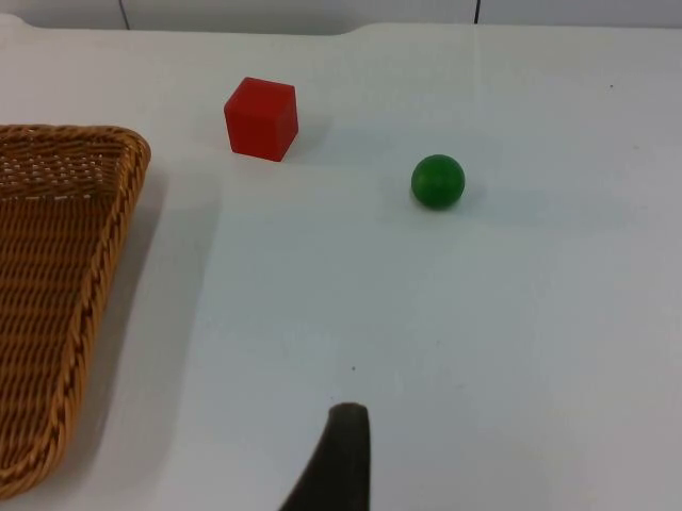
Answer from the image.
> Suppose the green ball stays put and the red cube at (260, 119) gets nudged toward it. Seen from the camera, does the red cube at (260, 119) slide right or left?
Right.
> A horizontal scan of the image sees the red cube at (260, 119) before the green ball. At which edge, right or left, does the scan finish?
Right.
